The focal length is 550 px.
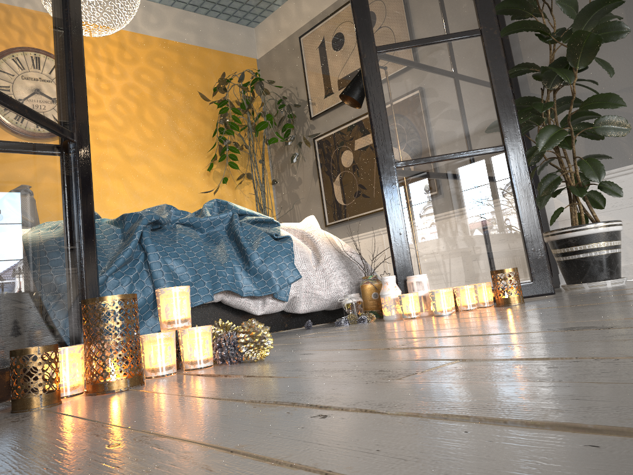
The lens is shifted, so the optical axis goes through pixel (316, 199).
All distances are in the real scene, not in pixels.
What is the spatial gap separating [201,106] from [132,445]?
4.73 metres

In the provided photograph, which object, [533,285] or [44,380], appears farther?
[533,285]

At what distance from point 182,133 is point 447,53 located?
2.98 meters

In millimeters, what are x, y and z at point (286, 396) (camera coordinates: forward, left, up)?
(737, 40, -265)

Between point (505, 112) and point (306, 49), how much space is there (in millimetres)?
2925

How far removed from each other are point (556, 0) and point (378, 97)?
0.88m

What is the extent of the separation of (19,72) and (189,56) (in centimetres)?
397

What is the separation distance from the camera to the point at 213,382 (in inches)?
40.6

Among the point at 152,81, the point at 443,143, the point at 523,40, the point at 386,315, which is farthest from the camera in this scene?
the point at 152,81

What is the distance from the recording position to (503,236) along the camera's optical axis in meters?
2.34

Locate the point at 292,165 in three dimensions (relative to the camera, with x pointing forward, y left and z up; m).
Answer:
(5.19, 0.23, 0.33)

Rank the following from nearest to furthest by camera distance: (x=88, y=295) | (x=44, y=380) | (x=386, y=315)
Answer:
1. (x=44, y=380)
2. (x=88, y=295)
3. (x=386, y=315)

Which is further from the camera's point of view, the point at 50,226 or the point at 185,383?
the point at 50,226

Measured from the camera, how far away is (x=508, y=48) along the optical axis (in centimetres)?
345

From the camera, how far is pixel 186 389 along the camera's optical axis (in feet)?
3.19

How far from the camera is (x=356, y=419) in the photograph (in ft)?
1.82

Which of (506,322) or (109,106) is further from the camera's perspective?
(109,106)

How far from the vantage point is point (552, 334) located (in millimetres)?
1021

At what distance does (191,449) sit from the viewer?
1.71ft

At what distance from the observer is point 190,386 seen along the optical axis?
102 cm

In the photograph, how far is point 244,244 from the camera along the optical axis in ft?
7.84

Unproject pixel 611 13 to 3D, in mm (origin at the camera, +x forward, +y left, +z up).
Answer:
(2790, -1506, 949)

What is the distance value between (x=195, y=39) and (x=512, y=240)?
3885 mm
